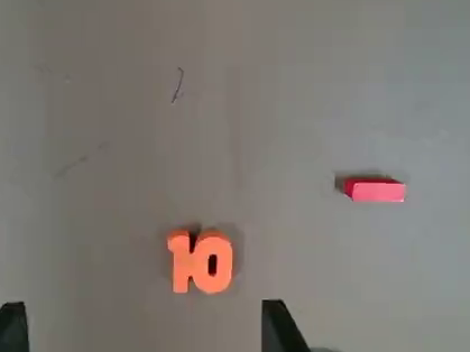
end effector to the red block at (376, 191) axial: 4.1 inches
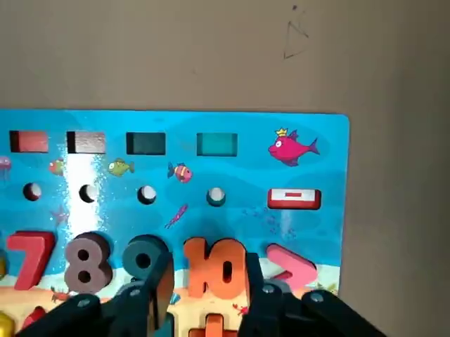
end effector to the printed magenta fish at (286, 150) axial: 0.8 inches
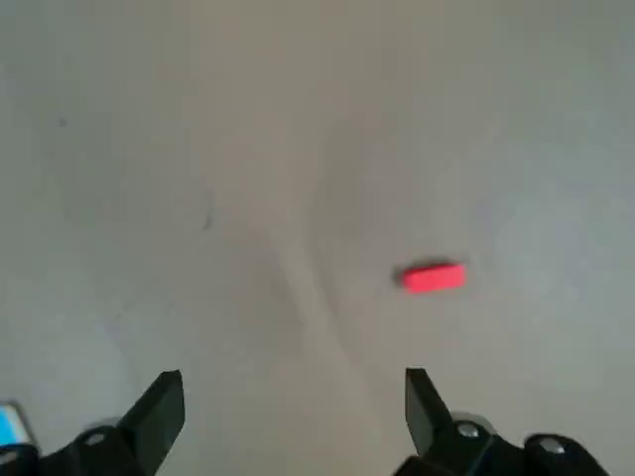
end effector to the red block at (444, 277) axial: 2.4 inches
